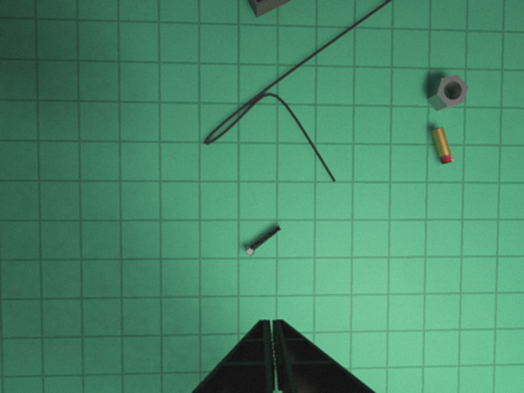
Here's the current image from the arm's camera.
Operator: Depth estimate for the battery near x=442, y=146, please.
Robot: 332 mm
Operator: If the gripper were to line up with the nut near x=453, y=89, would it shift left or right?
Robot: Right
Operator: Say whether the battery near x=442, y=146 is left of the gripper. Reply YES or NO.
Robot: NO
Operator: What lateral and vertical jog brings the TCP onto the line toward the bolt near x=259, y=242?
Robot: 3 mm left / 0 mm up
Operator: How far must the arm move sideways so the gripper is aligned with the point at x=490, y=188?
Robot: 332 mm right
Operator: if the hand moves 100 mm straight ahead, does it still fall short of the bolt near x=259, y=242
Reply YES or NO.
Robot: YES
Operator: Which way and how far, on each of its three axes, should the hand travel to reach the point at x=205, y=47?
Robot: 78 mm left / 267 mm up / 218 mm forward
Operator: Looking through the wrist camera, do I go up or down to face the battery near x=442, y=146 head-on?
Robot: Up
